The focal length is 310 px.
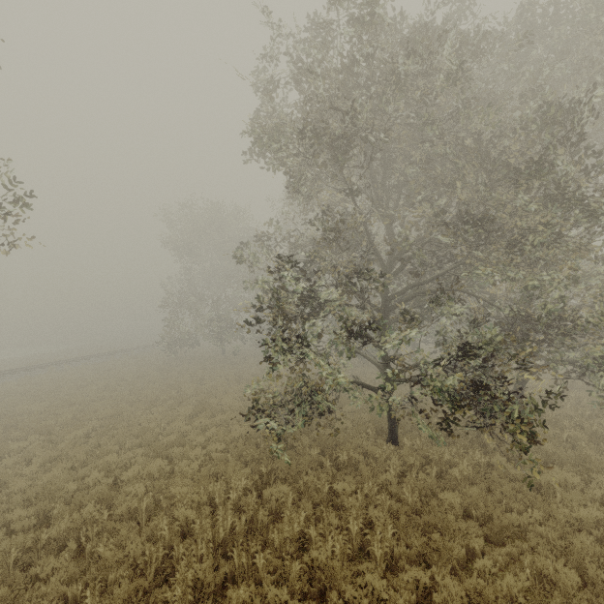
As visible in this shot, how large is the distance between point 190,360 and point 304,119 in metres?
29.3

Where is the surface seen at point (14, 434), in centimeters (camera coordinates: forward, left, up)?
(1312, 1218, -559)

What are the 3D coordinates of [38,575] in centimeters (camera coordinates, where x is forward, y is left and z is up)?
(635, 541, -561)

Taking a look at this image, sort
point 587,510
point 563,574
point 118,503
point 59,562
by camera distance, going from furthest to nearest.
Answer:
point 118,503 > point 587,510 > point 59,562 > point 563,574

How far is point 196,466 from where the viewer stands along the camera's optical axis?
988cm

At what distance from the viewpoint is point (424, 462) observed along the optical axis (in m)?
9.39

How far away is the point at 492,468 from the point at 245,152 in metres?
13.7

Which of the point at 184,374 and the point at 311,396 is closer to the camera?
the point at 311,396

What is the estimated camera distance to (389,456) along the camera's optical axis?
10.1m

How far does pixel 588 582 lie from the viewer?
561 cm

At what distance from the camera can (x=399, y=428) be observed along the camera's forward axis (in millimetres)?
11785

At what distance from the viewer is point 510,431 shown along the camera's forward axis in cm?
666

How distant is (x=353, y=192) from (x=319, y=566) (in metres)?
9.14

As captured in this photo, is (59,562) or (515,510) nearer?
(59,562)

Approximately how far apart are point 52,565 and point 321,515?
5550mm

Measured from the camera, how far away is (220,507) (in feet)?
24.3

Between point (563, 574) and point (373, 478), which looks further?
point (373, 478)

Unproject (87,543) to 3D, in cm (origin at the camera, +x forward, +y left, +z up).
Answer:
(691, 479, -540)

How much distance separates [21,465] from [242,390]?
32.9 ft

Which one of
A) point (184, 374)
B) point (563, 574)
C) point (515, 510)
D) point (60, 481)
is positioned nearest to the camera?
point (563, 574)

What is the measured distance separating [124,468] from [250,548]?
22.0 ft

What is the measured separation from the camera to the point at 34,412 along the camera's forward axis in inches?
609
